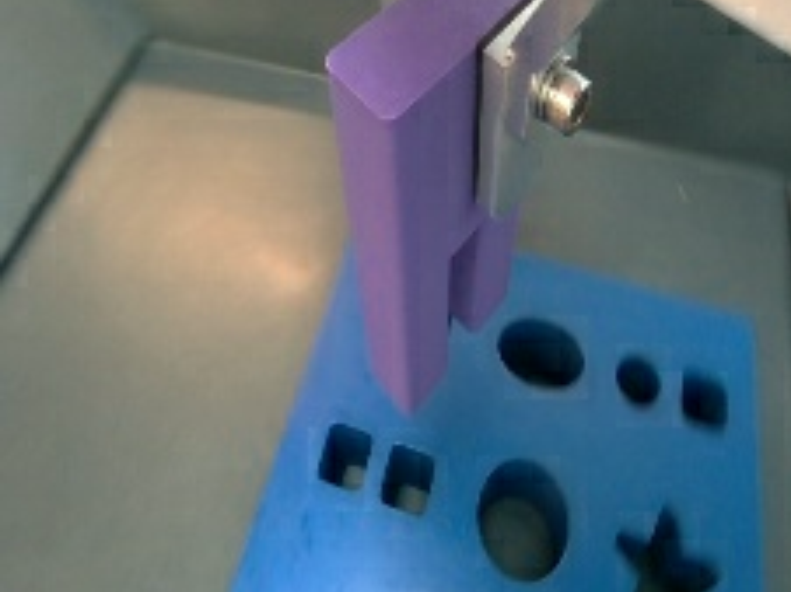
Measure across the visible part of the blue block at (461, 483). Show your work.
Real size ≈ 23.5 cm
Edge pixels: (267, 483), (757, 483)
Size in the image = 757 - 267 = 490 px
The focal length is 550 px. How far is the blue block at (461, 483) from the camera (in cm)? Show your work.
Depth = focal length × real size / size in the image = 550 × 23.5 / 490 = 26.4 cm
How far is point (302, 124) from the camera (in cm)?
43.3
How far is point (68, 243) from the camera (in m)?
0.388
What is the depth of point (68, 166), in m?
0.419
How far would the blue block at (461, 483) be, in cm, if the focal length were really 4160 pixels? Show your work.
Depth = focal length × real size / size in the image = 4160 × 23.5 / 490 = 199.5 cm
